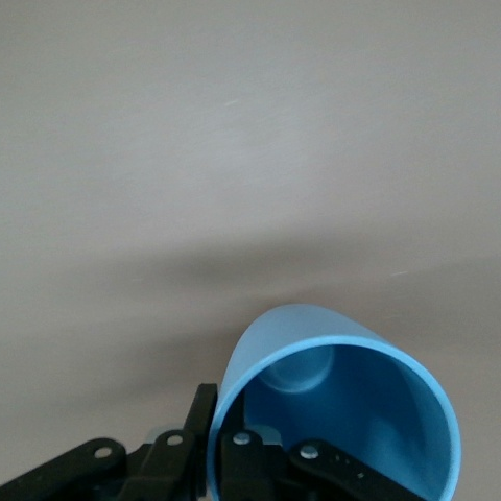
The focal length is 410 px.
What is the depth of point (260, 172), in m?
0.295
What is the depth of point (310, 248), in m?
0.304
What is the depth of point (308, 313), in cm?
22.3
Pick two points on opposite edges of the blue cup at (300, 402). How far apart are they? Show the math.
Real size ≈ 7.4 cm
Edge pixels: (218, 402), (449, 402)
Size in the image = 449 - 218 = 231 px
